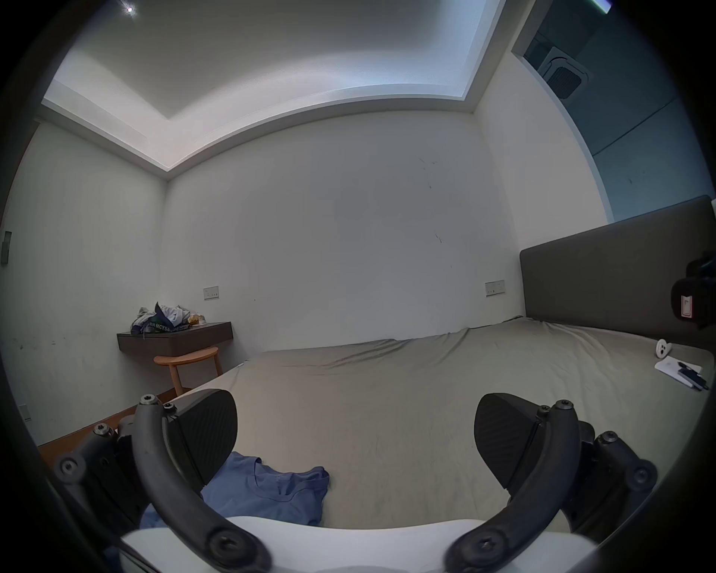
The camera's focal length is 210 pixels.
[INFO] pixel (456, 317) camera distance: 4 feet
